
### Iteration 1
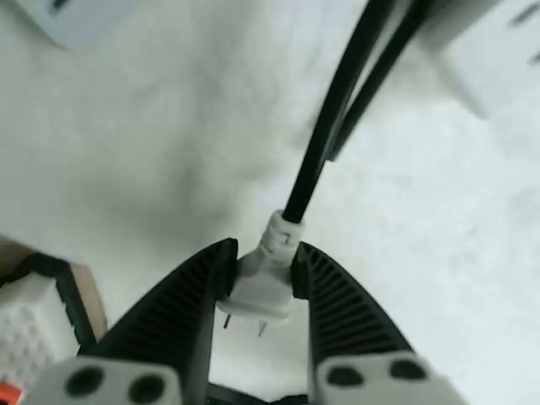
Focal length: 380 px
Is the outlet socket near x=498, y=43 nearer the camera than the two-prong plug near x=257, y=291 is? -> yes

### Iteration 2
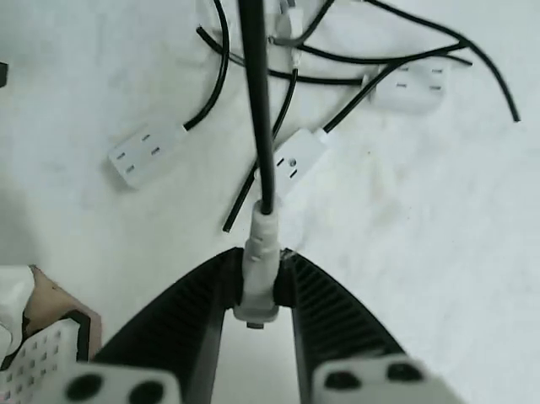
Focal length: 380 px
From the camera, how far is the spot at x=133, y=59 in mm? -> 288

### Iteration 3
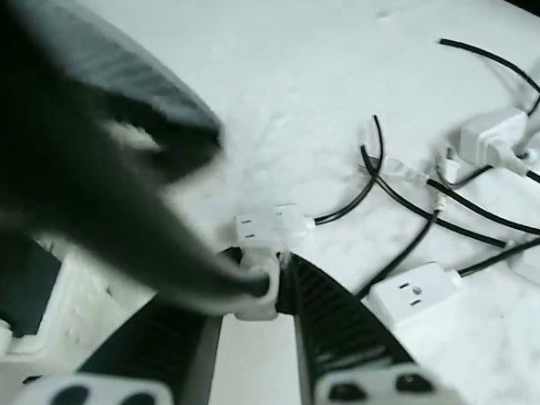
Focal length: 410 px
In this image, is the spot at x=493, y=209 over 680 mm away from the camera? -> no
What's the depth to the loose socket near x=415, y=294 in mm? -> 250
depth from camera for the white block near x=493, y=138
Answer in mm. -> 301

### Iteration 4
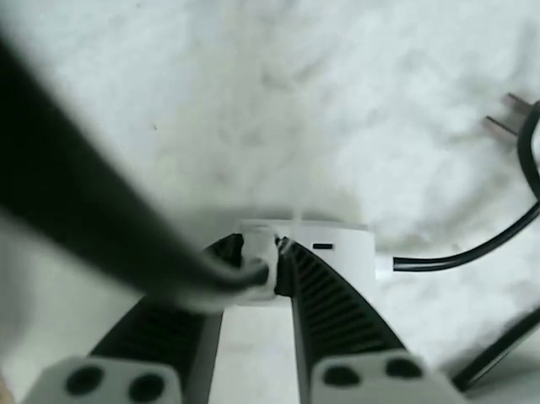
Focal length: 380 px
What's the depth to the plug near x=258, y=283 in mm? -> 121
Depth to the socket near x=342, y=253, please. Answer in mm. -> 122
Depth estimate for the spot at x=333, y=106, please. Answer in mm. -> 124
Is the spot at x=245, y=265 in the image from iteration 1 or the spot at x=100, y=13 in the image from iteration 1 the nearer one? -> spot at x=100, y=13 in the image from iteration 1
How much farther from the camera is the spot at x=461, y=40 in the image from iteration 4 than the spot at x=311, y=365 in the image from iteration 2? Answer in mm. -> 44
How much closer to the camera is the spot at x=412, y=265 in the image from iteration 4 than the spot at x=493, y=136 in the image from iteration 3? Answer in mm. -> 178
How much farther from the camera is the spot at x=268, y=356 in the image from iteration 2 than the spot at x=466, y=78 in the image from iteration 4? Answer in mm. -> 132
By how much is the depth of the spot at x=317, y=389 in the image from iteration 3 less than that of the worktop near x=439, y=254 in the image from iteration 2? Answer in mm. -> 181
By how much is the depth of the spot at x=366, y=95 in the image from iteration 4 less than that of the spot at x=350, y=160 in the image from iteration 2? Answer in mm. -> 145
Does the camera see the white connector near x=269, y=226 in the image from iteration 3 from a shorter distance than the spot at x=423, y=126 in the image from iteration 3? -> yes
